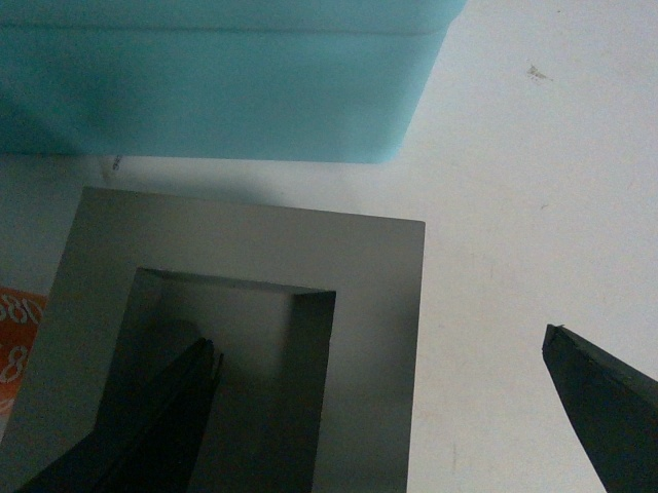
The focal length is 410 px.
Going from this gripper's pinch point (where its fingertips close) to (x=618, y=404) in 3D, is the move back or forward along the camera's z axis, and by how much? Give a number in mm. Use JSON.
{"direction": "back", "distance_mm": 23}

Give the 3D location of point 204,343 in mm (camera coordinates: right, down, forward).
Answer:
(-29, 21, 94)

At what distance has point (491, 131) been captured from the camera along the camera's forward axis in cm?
20.7

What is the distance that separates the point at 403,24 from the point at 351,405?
9.7cm

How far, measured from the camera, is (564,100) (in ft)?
0.694

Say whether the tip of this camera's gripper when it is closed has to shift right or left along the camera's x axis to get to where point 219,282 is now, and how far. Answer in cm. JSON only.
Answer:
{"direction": "left", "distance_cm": 3.7}

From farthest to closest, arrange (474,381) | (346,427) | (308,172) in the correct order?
(308,172) > (474,381) > (346,427)

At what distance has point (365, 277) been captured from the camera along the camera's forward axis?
0.103m

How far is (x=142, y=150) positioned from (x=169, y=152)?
0.041ft

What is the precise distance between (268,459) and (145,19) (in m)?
0.120

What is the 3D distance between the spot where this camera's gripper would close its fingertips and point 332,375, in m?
0.011

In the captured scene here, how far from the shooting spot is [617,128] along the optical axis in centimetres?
20.6

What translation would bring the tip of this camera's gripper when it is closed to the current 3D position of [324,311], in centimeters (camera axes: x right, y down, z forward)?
(-0.9, -0.7, 0.8)

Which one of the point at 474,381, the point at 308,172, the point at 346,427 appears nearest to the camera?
the point at 346,427

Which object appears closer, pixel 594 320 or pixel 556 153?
pixel 594 320

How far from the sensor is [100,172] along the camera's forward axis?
205 mm

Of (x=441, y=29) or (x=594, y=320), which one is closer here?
(x=441, y=29)

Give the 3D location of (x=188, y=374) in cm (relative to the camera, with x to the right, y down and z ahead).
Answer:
(-2.9, 2.5, 8.4)

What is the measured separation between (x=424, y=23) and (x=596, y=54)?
0.559 feet

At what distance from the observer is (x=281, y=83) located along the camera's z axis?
5.31 inches

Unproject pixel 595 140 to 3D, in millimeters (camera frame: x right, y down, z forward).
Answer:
(134, -56, 205)

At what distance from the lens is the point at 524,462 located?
166mm

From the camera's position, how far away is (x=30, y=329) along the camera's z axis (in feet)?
0.465

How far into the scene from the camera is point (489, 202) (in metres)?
0.197

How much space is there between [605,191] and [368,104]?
0.132 meters

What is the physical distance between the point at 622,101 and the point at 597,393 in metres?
0.193

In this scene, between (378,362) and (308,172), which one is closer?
(378,362)
